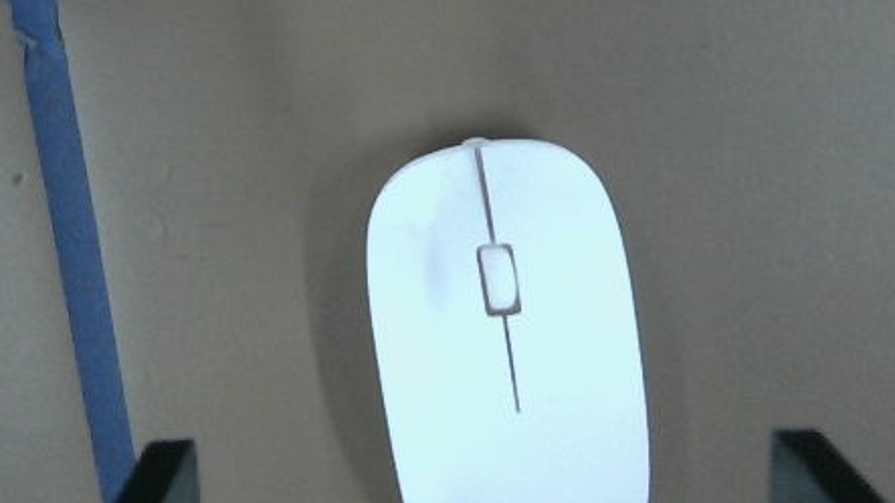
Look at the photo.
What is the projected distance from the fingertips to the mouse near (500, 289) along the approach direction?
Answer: 41 millimetres forward.
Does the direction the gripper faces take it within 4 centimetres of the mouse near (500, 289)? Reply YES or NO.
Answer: YES
